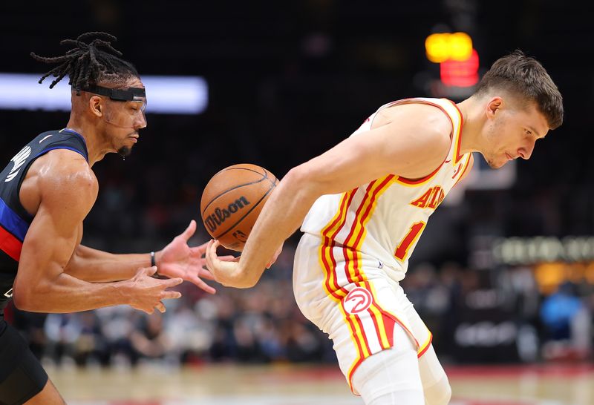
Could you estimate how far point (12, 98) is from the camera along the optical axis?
798 inches

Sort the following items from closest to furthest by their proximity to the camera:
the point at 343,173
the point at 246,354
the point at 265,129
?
the point at 343,173
the point at 246,354
the point at 265,129

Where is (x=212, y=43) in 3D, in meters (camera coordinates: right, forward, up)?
(-2.50, 23.27, 4.73)

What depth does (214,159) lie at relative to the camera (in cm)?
2102

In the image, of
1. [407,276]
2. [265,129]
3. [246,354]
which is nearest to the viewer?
[246,354]

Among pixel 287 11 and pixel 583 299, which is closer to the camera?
pixel 583 299

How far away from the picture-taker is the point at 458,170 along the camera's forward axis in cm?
365

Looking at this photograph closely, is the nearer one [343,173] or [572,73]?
[343,173]

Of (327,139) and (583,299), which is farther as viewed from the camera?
(327,139)

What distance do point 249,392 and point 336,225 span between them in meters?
7.29

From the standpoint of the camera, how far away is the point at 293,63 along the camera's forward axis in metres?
22.8

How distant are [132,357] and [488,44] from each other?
469 inches

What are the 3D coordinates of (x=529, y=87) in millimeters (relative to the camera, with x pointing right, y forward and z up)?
(1000, 3377, 498)

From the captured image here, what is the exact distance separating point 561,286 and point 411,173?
48.4ft

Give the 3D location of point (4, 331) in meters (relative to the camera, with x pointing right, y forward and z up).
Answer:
(-1.41, 3.79, -0.62)

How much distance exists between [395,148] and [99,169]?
17778 mm

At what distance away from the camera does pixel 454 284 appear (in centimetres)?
1548

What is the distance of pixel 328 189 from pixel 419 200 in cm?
54

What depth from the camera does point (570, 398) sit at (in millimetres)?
9312

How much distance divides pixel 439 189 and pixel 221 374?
10.1 metres

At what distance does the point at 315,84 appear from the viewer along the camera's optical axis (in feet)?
71.6

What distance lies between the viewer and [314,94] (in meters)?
21.9

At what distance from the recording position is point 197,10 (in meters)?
23.3
